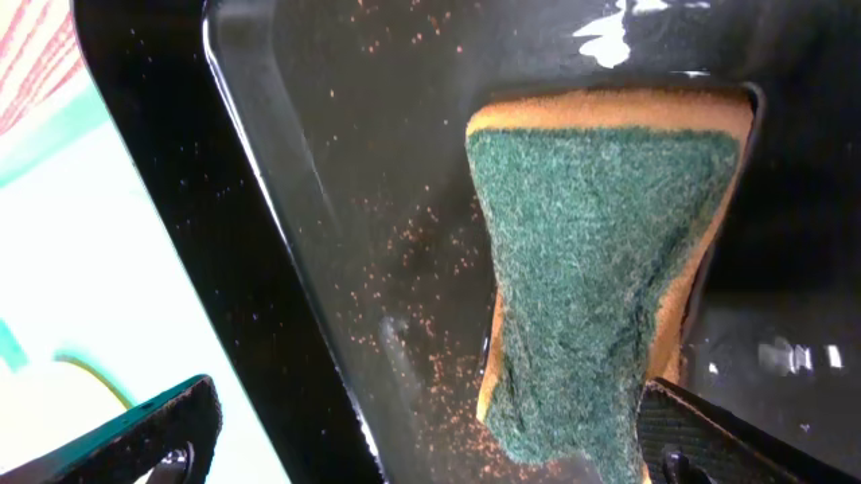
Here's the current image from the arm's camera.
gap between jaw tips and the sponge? About 2.4 in.
